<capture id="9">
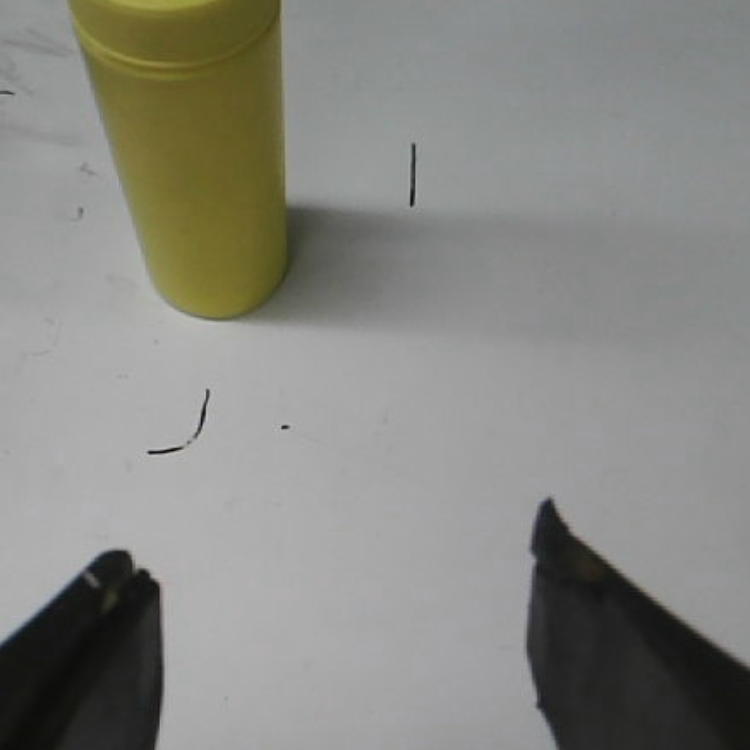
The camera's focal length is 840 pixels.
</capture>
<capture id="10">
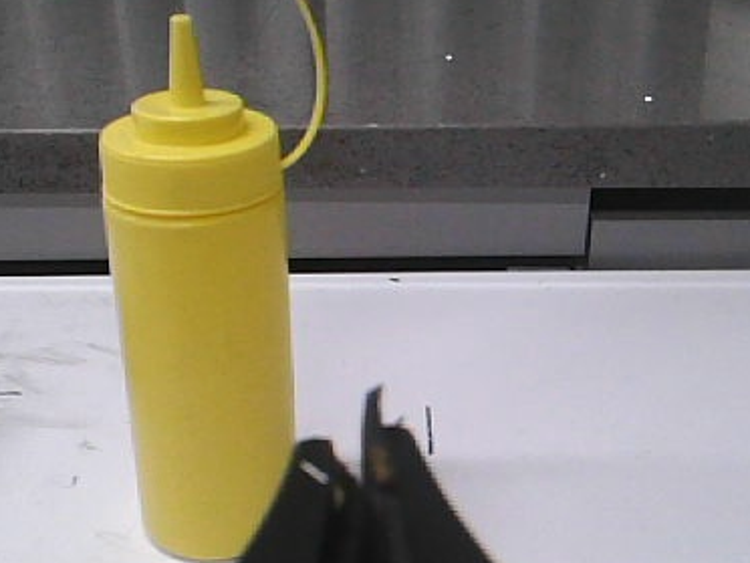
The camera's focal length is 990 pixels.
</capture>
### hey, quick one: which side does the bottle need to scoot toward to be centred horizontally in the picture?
right

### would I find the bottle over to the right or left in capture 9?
left

